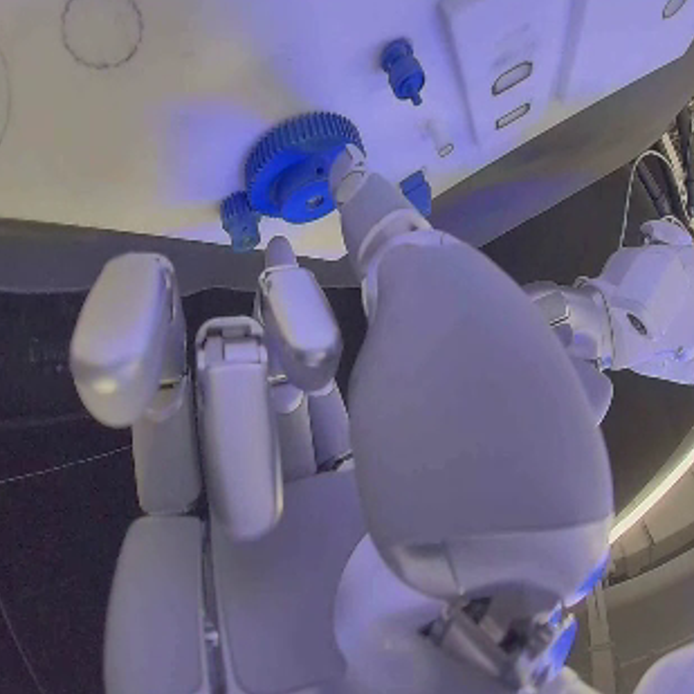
**Which is closer: the small blue peg at pixel (x=400, y=72), the gear at pixel (x=304, y=165)?
(A) the small blue peg (B) the gear**
(A)

**Is it point (x=454, y=104) or point (x=338, y=12) that's closer to the camera?
(A) point (x=338, y=12) (B) point (x=454, y=104)**
(A)

**How much distance lies between point (x=454, y=104) and the gear at pixel (x=304, y=165), point to point?
(A) 0.09 metres (B) 0.06 metres (C) 0.03 metres (D) 0.04 metres**
(A)

**What depth does the camera see point (x=270, y=198) at?
(A) 0.07 metres (B) 0.04 metres (C) 0.14 metres (D) 0.26 metres**
(C)

**What is the depth value of point (x=236, y=34)?
(A) 0.12 metres (B) 0.07 metres**
(B)

**camera to point (x=198, y=144) distance pls
(A) 0.10 metres (B) 0.05 metres**
(A)

